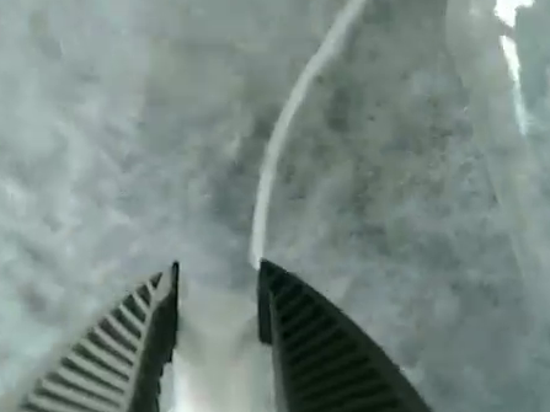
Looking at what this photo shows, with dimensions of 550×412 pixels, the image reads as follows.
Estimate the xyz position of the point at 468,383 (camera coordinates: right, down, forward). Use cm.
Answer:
(5.7, 5.3, 16.8)

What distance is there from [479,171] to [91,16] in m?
0.125

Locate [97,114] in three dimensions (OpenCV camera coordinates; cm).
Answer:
(-5.5, -2.8, 17.1)

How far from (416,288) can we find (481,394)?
3.7 cm

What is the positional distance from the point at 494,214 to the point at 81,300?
0.129 m

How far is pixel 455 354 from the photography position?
0.168 metres

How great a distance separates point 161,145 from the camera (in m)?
0.170

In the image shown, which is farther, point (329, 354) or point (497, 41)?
point (497, 41)

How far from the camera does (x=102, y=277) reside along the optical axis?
17.4 cm

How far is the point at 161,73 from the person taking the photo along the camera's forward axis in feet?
0.554

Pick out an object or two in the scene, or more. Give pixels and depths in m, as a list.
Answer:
- bottle [543,126]: 0.162 m
- tube [278,151]: 0.168 m

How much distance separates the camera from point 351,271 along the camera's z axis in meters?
0.168

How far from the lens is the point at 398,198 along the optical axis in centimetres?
16.6

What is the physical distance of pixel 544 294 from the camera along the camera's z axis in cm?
16.5

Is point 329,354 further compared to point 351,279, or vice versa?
point 351,279

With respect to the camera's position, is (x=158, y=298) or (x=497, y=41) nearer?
(x=158, y=298)

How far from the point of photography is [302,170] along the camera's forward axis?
0.550 ft

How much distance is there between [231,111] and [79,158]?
50 mm
